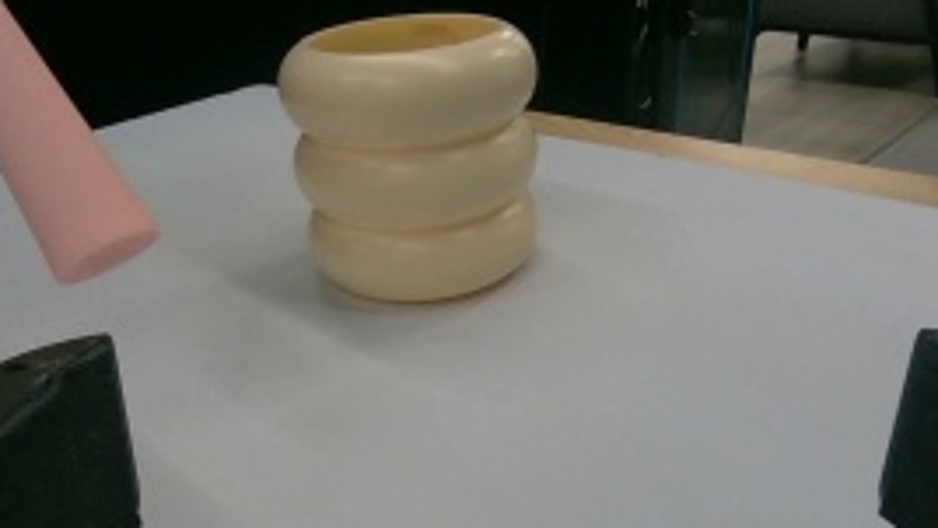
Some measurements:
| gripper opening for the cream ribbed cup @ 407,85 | 0.095 meters |
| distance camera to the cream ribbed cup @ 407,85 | 0.267 meters |
